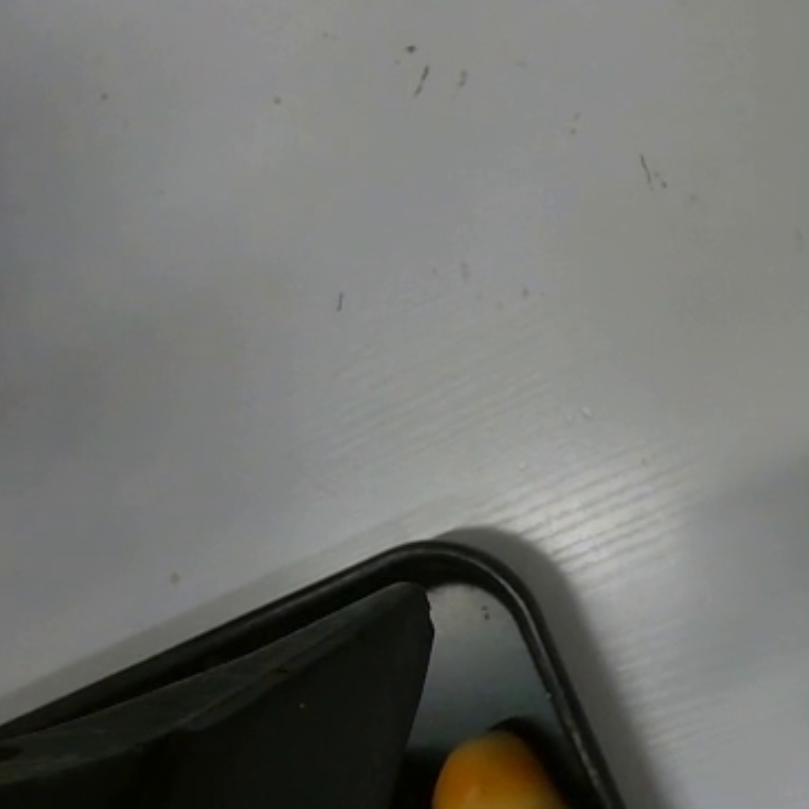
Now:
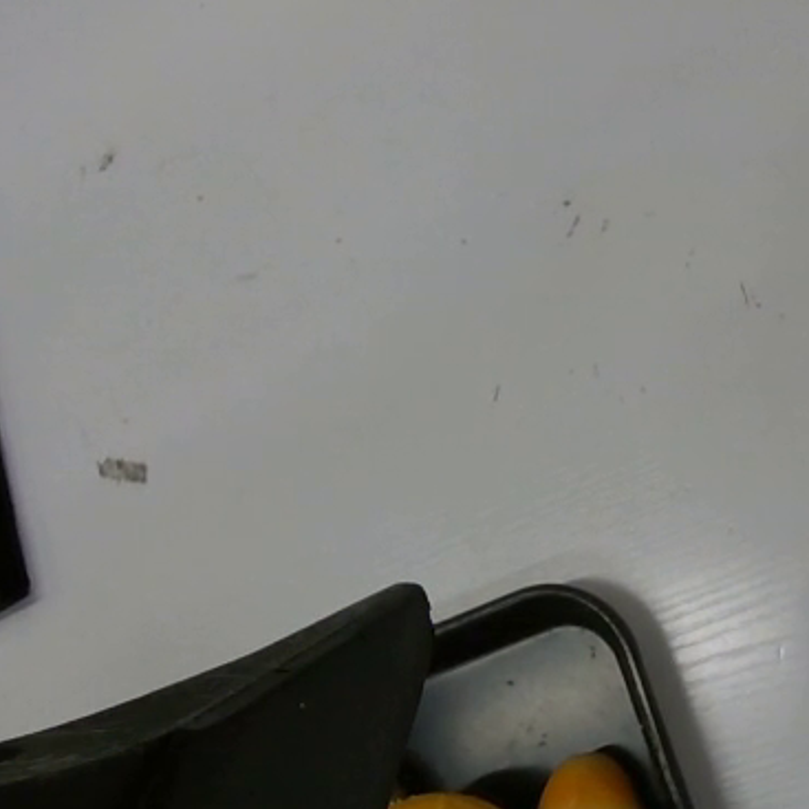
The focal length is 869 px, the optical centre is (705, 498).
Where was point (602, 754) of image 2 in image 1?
[504, 732]
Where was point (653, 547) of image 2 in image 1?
[550, 487]
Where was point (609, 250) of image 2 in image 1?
[470, 113]
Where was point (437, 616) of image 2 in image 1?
[290, 578]
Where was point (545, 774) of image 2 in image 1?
[436, 758]
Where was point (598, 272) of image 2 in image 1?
[458, 142]
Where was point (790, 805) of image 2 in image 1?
[724, 772]
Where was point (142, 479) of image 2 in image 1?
out of view
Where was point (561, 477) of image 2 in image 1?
[429, 405]
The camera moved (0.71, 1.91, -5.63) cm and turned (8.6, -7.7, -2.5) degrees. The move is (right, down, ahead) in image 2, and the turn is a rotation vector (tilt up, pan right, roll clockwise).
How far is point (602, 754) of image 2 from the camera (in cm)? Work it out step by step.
Same point in image 1: (504, 732)
Lens distortion: small
Corrected for the turn = (504, 732) rotated by (-8.6, 7.7, 2.5) degrees = (604, 865)
Parallax in y = 865 - 754 = 111 px
Pixels from centre = 865 - 498 = 367 px
Depth = (focal length * move down - pixels from centre * move ahead) / parallax = (869 * 1.91 - 367 * (-5.63)) / 111 = (1659.79 - (-2066.21)) / 111 = 3726 / 111 = 33.6 cm
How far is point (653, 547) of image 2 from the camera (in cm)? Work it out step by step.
Same point in image 1: (550, 487)
Lens distortion: small
Corrected for the turn = (550, 487) rotated by (-8.6, 7.7, 2.5) degrees = (665, 613)
Parallax in y = 613 - 547 = 66 px
Pixels from centre = 613 - 498 = 115 px
Depth = (focal length * move down - pixels from centre * move ahead) / parallax = (869 * 1.91 - 115 * (-5.63)) / 66 = (1659.79 - (-647.45)) / 66 = 2307.24 / 66 = 35.0 cm
